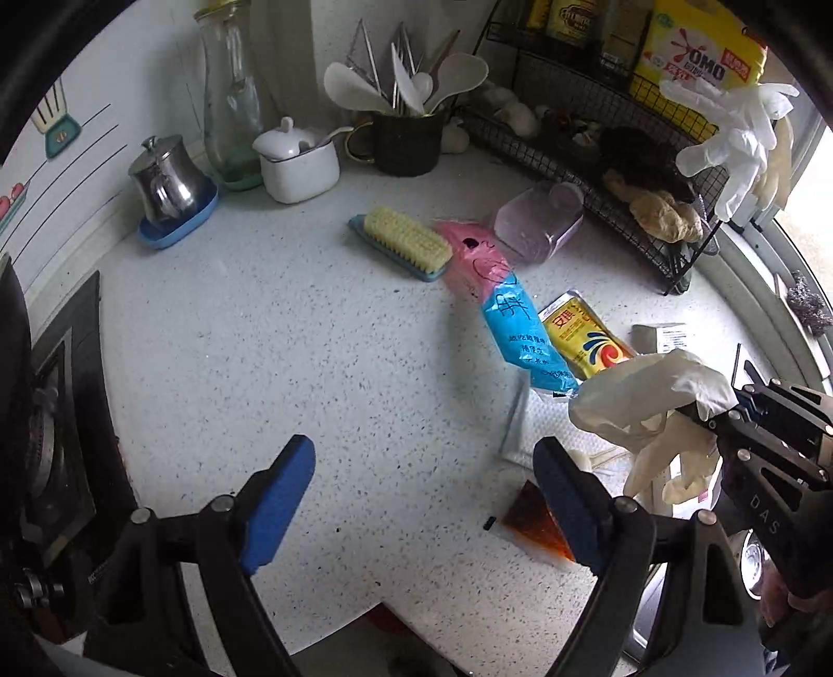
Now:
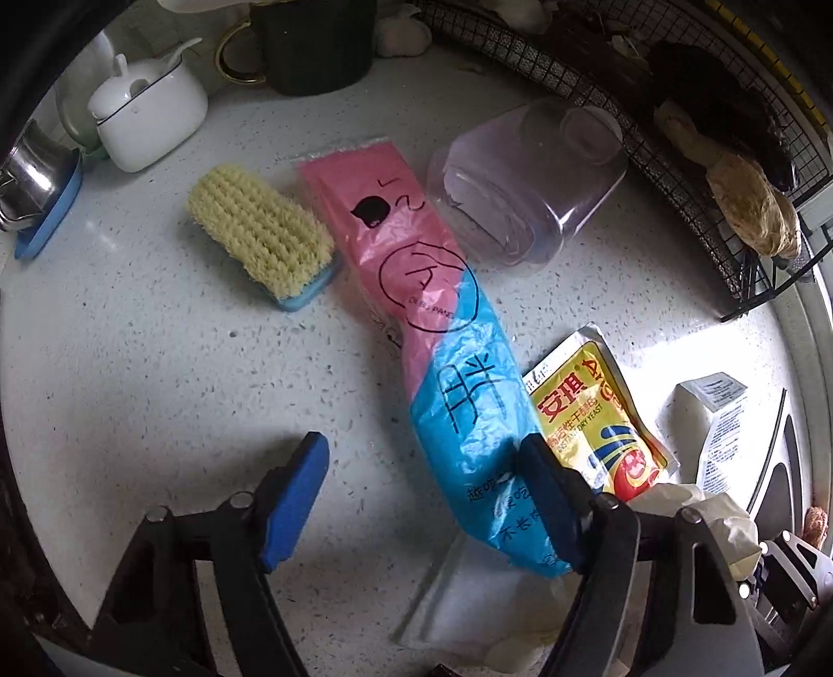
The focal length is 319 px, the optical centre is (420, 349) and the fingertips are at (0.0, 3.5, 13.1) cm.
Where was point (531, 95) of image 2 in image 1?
[533, 179]
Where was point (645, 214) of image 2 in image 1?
[602, 240]
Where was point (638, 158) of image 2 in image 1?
[594, 207]
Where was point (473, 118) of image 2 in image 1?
[501, 194]
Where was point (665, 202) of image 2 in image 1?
[613, 231]
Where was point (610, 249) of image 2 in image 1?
[582, 258]
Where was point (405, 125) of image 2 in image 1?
[466, 198]
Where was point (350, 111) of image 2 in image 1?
[432, 188]
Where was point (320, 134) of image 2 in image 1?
[419, 200]
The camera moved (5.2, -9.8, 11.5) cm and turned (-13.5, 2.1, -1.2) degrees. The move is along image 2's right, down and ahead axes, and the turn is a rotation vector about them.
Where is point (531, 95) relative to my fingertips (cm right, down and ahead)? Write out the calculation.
Match in image 1: (533, 179)
Lens distortion: too large to triangulate
Depth by eye ≈ 17.7 cm
Right of the camera ≈ 8.5 cm
Down from the camera ≈ -19.7 cm
Offset = (right, down, depth) - fingertips = (8.5, -19.7, 17.7) - (0.0, 3.5, 13.1) = (8.5, -23.2, 4.6) cm
Between the fingers? no
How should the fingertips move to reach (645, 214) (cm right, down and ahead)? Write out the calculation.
Match in image 1: (602, 240)
Lens distortion: large, but it mostly cancels out here
With the camera's turn undone = (602, 240) rotated by (13.5, -2.1, 1.2) degrees = (610, 155)
Parallax in y = 155 - 214 = -59 px
Pixels from centre = 155 - 349 = -194 px
Depth = (focal length * move down - pixels from centre * move ahead) / parallax = (319 * (-9.8) - (-194) * 11.5) / (-59) = (-3126.2 - (-2231)) / (-59) = -895.2 / (-59) = 15.2 cm
Right of the camera ≈ 14.3 cm
Down from the camera ≈ -8.5 cm
Offset = (right, down, depth) - fingertips = (14.3, -8.5, 15.2) - (0.0, 3.5, 13.1) = (14.3, -12.0, 2.1) cm
Between the fingers? no
